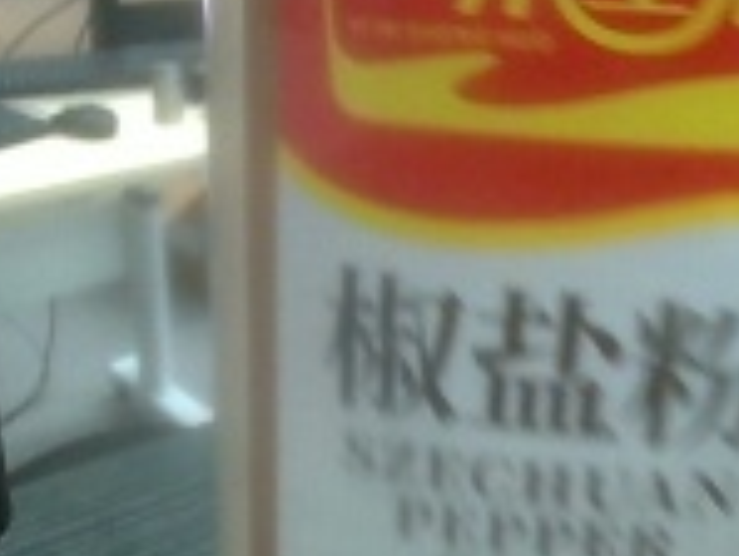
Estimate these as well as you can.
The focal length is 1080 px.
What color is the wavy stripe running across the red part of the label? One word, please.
Yellow
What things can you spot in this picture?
A labelled container, a white table, cables, a dark floor
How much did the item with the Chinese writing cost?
Can't tell from the photo
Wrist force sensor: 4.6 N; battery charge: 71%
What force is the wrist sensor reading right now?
4.6 N
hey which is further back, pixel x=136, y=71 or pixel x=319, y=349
pixel x=136, y=71
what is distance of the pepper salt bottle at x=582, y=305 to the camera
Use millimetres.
93
